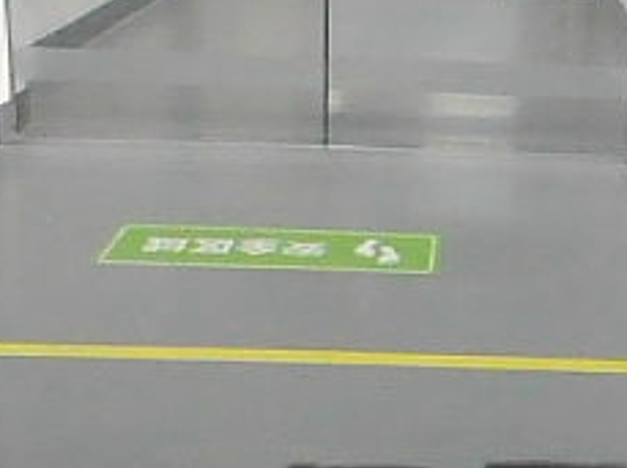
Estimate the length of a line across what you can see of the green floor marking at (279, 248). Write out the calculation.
True size ≈ 73.6 cm
Endpoints: (111, 243), (439, 254)
Apparent size = sqrt((439 - 111)^2 + (254 - 243)^2) = 328 px
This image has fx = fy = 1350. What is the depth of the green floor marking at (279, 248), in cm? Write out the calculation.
Depth = focal length * true size / apparent size = 1350 * 73.6 / 328 = 302.9 cm
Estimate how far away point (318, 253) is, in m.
2.987
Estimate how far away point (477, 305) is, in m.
2.711
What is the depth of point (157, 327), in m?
2.558
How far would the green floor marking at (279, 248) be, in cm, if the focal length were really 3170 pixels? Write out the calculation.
Depth = focal length * true size / apparent size = 3170 * 73.6 / 328 = 711.3 cm
